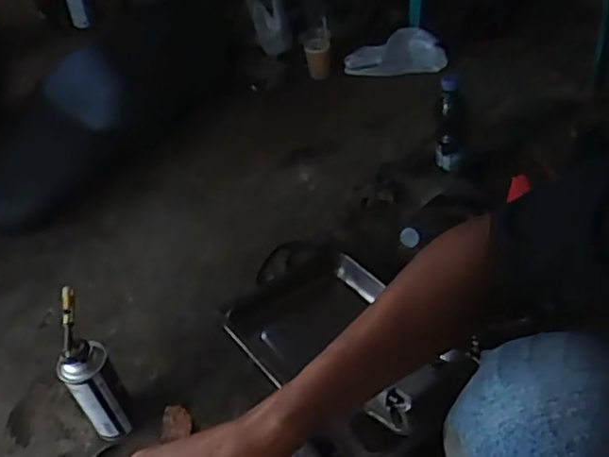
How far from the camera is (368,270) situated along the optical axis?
3.278ft

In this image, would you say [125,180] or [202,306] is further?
[125,180]

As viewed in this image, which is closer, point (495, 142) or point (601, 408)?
point (601, 408)

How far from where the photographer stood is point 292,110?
1432 millimetres

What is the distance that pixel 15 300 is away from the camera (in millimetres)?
1150

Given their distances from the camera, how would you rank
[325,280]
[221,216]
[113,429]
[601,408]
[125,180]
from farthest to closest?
[125,180], [221,216], [325,280], [113,429], [601,408]

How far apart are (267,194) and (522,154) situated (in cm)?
51.3

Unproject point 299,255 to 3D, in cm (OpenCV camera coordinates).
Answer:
(-0.9, 4.9, 107.9)

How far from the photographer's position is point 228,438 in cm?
37.6

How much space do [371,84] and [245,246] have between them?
22.84 inches

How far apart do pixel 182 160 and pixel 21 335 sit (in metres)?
0.509

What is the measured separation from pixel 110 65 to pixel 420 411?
115.8 cm

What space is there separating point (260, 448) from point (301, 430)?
0.102ft

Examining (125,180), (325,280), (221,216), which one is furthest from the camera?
(125,180)

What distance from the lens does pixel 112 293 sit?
114.5 cm

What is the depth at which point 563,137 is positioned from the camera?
1.194 meters

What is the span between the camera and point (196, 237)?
1.148 metres

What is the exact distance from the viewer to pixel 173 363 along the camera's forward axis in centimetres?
99.7

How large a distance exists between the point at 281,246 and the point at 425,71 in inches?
25.62

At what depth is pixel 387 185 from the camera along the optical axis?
3.763 feet

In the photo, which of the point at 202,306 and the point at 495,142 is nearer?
the point at 202,306

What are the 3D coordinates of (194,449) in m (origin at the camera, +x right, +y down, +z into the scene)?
(-0.069, 0.140, 0.374)

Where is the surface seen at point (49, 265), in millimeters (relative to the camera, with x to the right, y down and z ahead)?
(-502, 73, 1158)
